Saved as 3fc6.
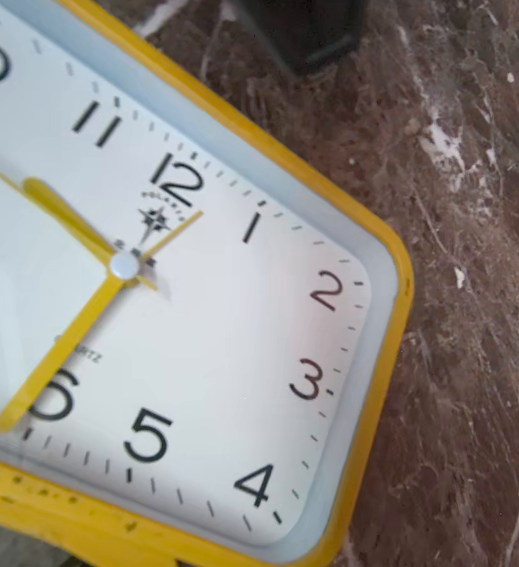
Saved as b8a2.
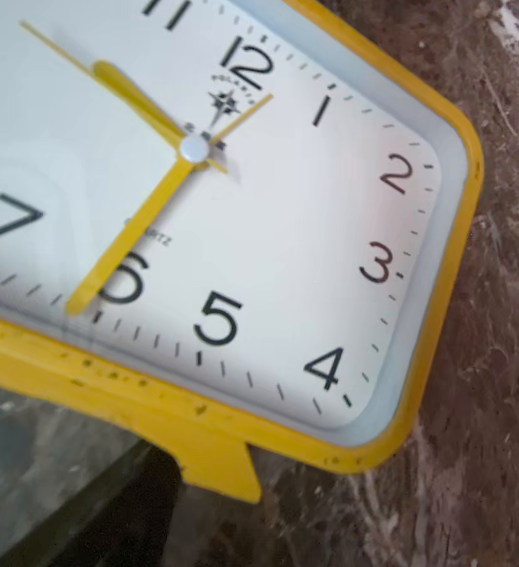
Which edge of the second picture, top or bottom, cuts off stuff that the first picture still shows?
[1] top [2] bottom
[1]
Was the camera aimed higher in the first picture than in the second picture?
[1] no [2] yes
[2]
